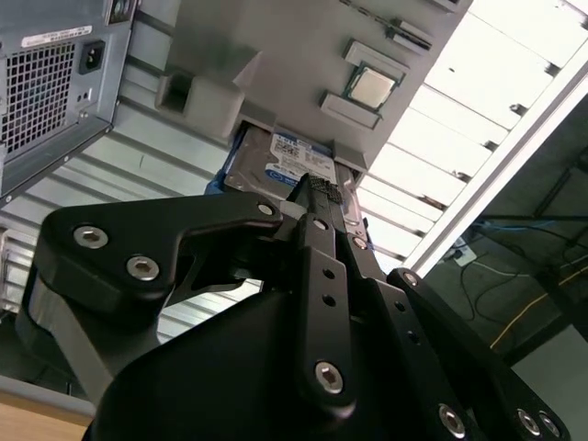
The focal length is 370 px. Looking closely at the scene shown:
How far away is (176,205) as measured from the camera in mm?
94

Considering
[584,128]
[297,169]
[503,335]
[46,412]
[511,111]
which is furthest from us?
[503,335]

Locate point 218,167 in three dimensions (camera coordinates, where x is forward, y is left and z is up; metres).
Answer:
(0.388, 0.079, 0.054)

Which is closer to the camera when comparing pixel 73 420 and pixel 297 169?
pixel 297 169

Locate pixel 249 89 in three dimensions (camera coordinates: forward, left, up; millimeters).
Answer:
(336, 39, 119)

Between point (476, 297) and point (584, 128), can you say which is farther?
point (476, 297)

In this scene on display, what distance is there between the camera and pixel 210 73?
331mm

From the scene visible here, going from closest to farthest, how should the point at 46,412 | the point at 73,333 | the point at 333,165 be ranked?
1. the point at 73,333
2. the point at 333,165
3. the point at 46,412

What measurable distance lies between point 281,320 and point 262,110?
0.949 ft

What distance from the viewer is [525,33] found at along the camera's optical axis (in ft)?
1.013

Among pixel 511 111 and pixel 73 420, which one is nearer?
pixel 511 111

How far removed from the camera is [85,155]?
387 mm

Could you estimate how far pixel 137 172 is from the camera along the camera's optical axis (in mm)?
395

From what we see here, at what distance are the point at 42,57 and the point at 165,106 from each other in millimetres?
95

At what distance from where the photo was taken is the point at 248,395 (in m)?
0.061

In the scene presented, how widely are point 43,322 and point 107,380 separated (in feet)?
0.087

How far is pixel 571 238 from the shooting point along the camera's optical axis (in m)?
1.357

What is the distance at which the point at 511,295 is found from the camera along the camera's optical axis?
5.070 ft

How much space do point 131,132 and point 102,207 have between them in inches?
12.81

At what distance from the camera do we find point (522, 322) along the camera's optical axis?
1.634 metres

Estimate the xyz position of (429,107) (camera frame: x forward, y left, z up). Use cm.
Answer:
(34.5, -13.1, 10.6)

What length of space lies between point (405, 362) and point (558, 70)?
36.9cm

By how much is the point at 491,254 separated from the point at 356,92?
133.1cm
